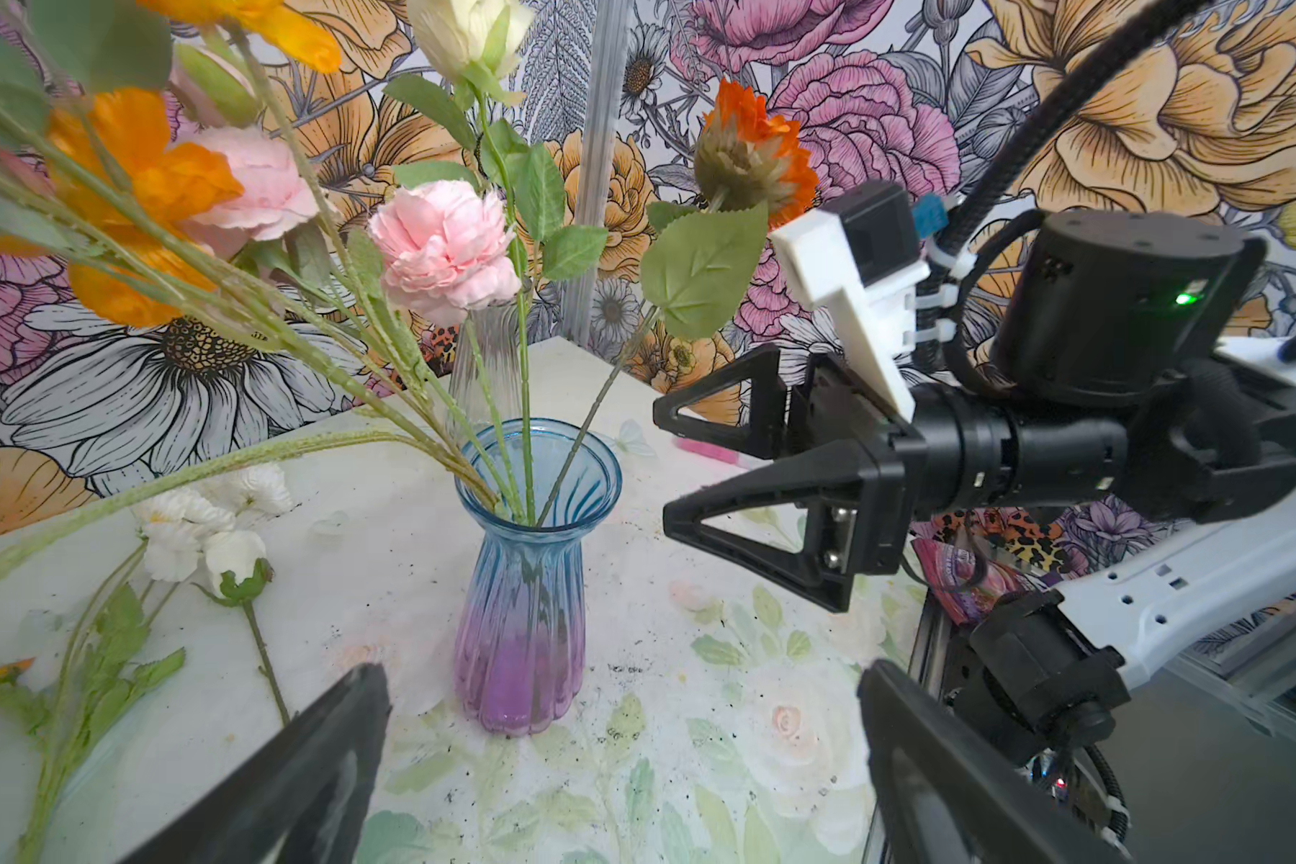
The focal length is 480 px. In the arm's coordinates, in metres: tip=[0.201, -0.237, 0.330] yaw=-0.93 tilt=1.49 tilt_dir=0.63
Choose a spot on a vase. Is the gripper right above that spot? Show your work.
Vase: at (520, 637)
Where the gripper would land: below the image
Offset right in the image ≈ -0.033 m
Offset up in the image ≈ 0.146 m
Image right, in the arm's axes = (cos(yaw), sin(yaw)) = (cos(-0.93), sin(-0.93)) = (0.598, -0.802)
Image up, in the arm's axes = (-sin(yaw), cos(yaw)) = (0.802, 0.598)
Move = offset right × image right + offset up × image up = -0.033 × (0.598, -0.802) + 0.146 × (0.802, 0.598) = (0.097, 0.114) m
Goal = tip + move = (0.201, -0.237) + (0.097, 0.114) = (0.298, -0.123) m
Distance to move = √(0.097² + 0.114²) = 0.150 m
Lined up (within 0.02 m)? 0.150 ≥ 0.02, so no
